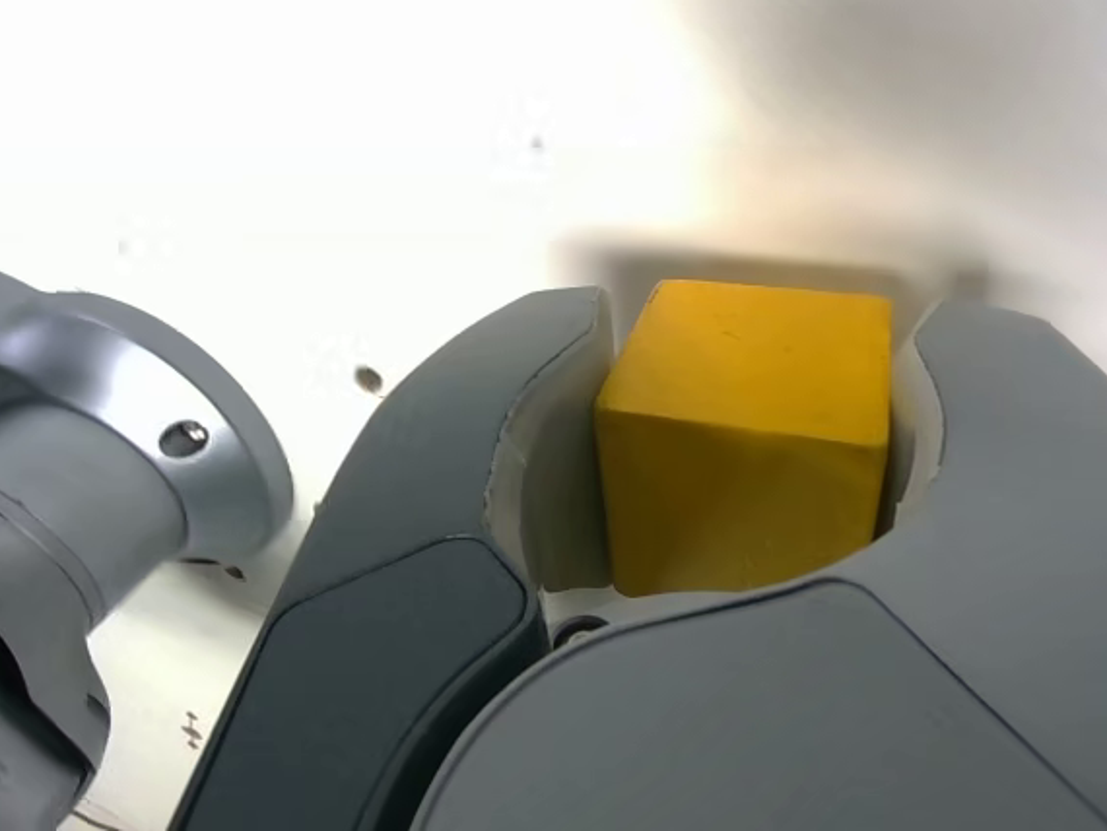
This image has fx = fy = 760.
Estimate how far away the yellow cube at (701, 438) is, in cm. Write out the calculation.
Real size ≈ 3.9 cm
Edge pixels: (597, 438), (888, 438)
Size in pixels = 888 - 597 = 291 px
Depth = focal length · real size / size in pixels = 760 · 3.9 / 291 = 10.2 cm
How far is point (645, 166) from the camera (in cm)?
15.0
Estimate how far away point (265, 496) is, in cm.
23.6
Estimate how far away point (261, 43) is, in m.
0.16
